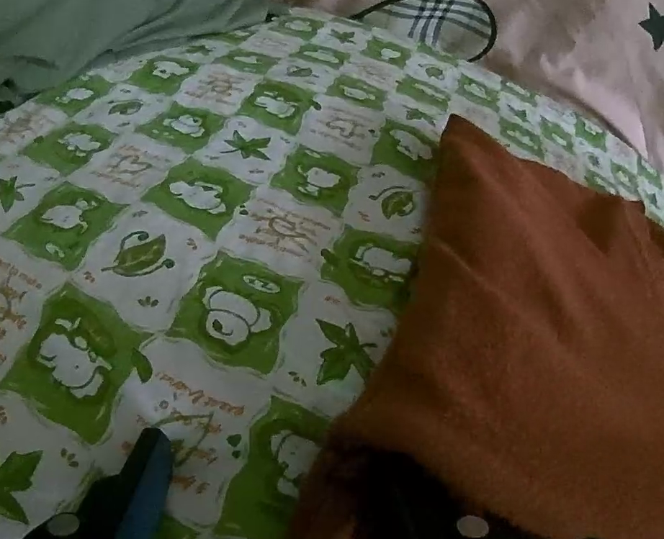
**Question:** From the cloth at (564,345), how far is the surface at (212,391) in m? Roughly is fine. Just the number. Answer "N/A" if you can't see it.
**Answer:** 0.13

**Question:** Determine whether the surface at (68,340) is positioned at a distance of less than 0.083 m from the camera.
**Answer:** no

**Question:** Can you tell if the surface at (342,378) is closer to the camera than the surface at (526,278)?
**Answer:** yes

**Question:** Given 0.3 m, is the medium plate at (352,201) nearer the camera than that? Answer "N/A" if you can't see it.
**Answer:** N/A

